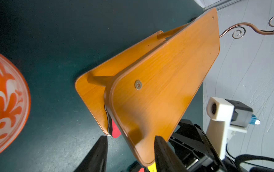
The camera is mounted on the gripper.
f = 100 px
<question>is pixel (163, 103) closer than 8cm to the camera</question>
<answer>No.</answer>
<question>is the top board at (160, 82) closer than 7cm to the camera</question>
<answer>No.</answer>
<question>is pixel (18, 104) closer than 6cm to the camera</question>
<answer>No.</answer>
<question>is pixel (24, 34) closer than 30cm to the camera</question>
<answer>Yes.</answer>
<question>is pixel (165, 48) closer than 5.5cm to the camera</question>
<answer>No.</answer>
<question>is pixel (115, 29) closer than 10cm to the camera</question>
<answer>No.</answer>
